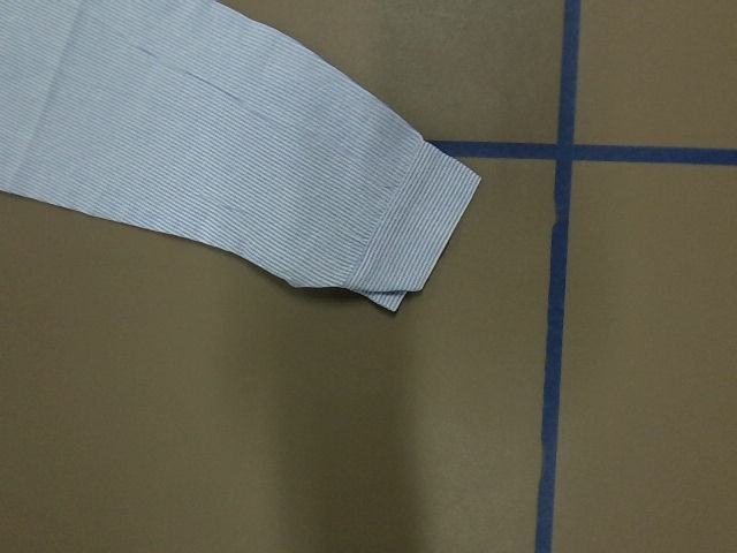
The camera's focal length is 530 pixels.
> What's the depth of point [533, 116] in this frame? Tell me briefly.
Close to 0.334 metres.
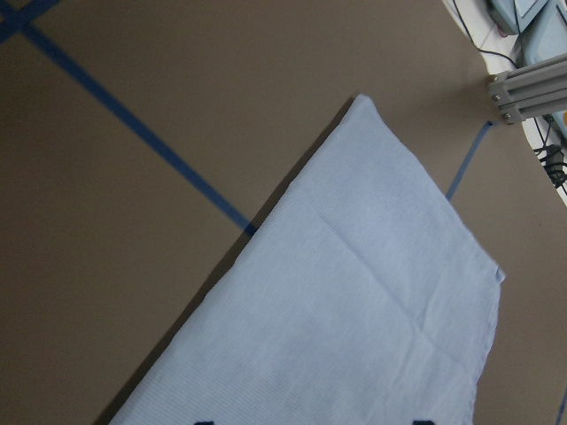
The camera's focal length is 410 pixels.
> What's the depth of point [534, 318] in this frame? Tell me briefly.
Close to 0.590 metres.
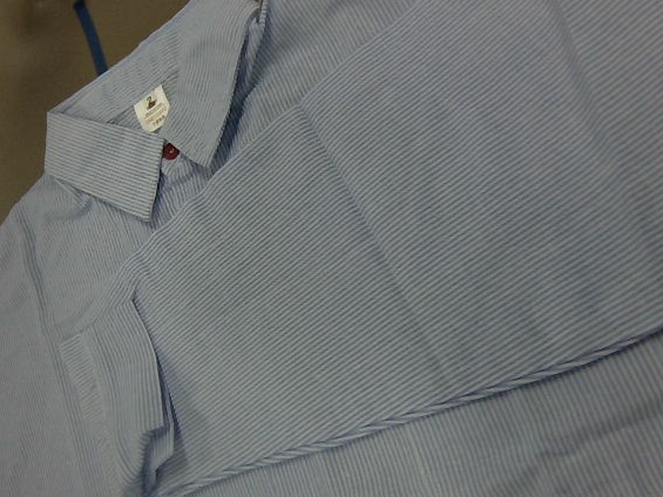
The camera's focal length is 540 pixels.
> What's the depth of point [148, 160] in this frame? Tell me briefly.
Close to 0.347 metres.
